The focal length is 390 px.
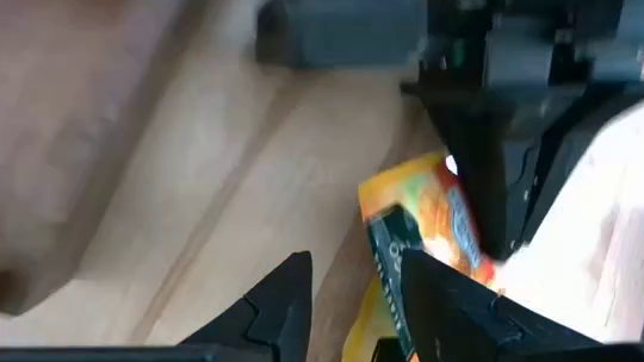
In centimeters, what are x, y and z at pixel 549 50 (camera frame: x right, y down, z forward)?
(7.0, -4.0, 12.1)

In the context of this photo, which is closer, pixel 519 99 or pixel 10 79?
pixel 10 79

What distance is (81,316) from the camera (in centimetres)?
10.2

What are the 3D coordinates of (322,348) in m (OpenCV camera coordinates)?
(0.000, 0.057, 0.129)

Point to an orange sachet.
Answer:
(418, 212)

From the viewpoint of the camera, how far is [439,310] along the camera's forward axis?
0.080 meters

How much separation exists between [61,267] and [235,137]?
0.061 m

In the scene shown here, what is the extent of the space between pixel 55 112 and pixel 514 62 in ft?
0.439

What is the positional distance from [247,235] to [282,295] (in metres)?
0.050

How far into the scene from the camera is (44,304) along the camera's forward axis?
0.099m

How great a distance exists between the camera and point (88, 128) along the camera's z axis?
0.108m

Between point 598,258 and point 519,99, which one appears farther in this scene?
point 598,258

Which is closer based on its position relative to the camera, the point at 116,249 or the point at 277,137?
the point at 116,249

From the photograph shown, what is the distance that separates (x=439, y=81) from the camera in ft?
0.411

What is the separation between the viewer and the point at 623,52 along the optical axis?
12.9 centimetres

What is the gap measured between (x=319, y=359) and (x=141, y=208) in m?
0.075

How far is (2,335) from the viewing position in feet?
0.310

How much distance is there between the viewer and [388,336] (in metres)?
0.132
